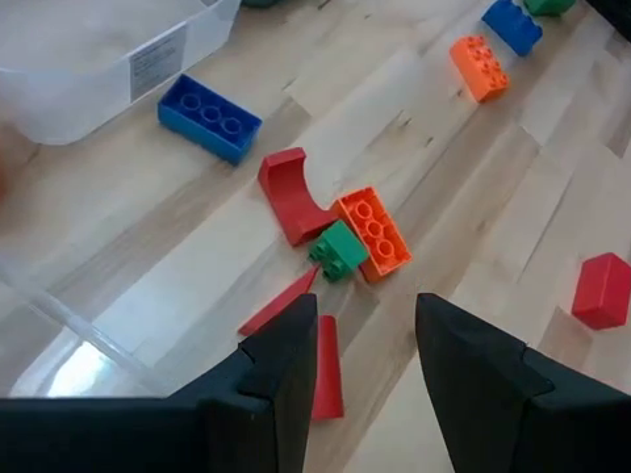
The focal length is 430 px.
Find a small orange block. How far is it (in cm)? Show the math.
Position in the image: (362, 210)
Opposite edges: (351, 193), (391, 271)
Apparent size = √((391 - 351)² + (271 - 193)²) = 88 px
Actual size ≈ 6.5 cm
Distance = focal length × actual size / apparent size = 430 × 6.5 / 88 = 31.8 cm
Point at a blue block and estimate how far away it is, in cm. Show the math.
Position in the image: (197, 113)
Opposite edges: (194, 141), (221, 96)
Apparent size = √((221 - 194)² + (141 - 96)²) = 52 px
Actual size ≈ 3.8 cm
Distance = focal length × actual size / apparent size = 430 × 3.8 / 52 = 31.4 cm
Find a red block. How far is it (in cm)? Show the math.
Position in the image: (606, 276)
Opposite edges: (596, 329), (609, 253)
Apparent size = √((609 - 596)² + (329 - 253)²) = 77 px
Actual size ≈ 6.9 cm
Distance = focal length × actual size / apparent size = 430 × 6.9 / 77 = 38.5 cm
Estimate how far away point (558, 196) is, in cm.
42.7
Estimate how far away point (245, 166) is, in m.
0.318
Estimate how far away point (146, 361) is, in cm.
25.1
